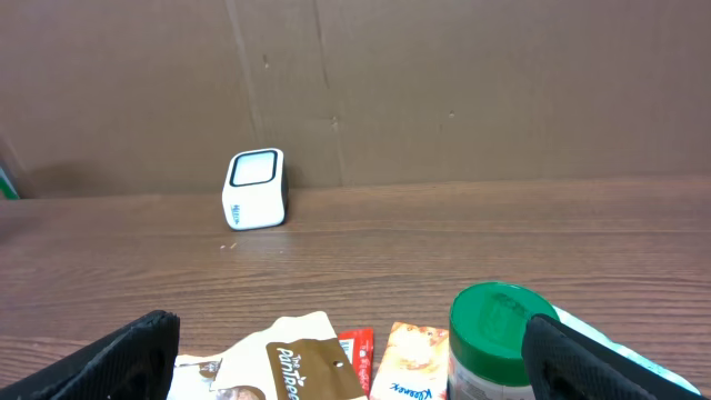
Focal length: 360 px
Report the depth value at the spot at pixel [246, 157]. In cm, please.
59.2 centimeters

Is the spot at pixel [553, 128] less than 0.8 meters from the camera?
yes

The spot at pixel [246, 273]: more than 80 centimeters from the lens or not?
no

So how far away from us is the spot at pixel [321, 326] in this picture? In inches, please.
13.4 inches

